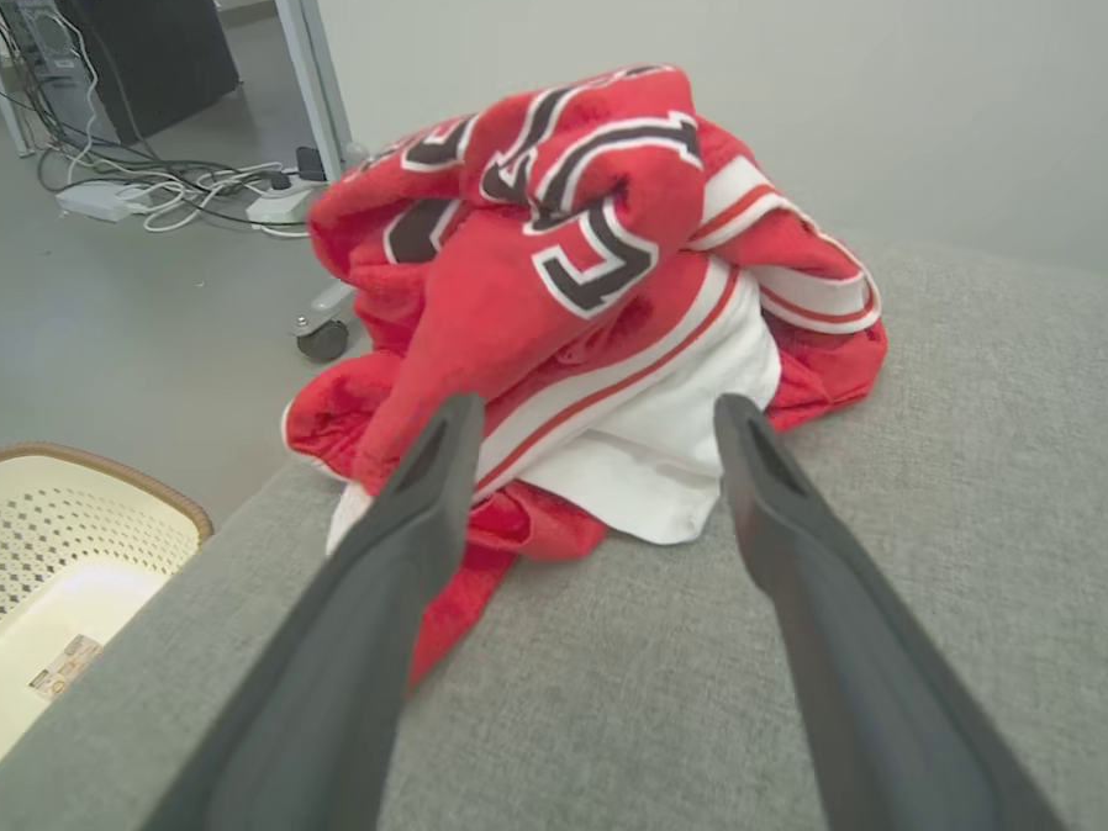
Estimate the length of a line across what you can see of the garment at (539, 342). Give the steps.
Physical size ~ 18.1 cm
Opposite edges: (311, 459), (799, 210)
Apparent size = sqrt((799 - 311)**2 + (459 - 210)**2) = 548 px
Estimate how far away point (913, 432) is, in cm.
21.6
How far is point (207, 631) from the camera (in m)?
0.18
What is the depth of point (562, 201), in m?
0.12
